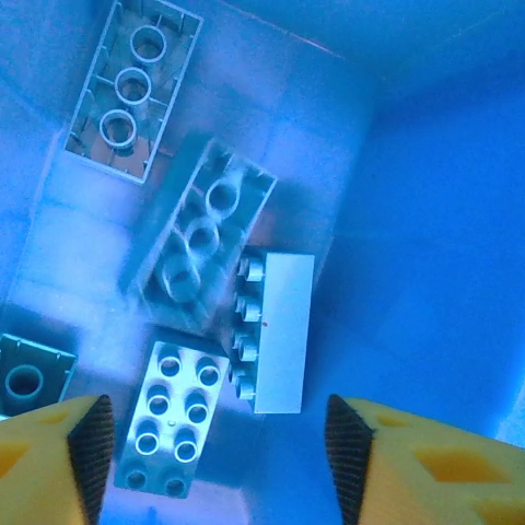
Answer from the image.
The sideways correction needed to align the end effector with the studs-up brick at pixel <172, 417> is 0.8 inches left.
The gripper's remaining advance to be level with the studs-up brick at pixel <172, 417> is 2.2 inches.
In the gripper's forward direction, the gap from the tips to the small hollow-side-up brick at pixel <23, 378> measures 2.3 inches.
